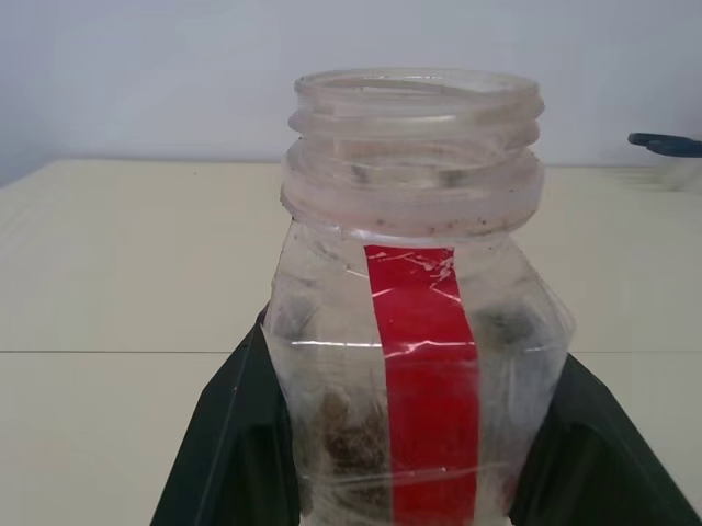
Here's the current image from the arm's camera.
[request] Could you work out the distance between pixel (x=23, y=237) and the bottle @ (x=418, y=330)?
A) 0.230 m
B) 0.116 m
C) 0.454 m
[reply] C)
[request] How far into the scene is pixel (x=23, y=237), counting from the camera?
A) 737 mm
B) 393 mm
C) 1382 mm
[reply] B)
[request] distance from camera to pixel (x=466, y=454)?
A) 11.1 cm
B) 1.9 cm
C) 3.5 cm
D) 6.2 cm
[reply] D)
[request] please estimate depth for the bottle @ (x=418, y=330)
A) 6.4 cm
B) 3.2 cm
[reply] A)
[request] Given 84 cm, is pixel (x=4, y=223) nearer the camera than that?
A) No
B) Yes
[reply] B)
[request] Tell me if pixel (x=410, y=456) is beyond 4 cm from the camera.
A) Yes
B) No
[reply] A)
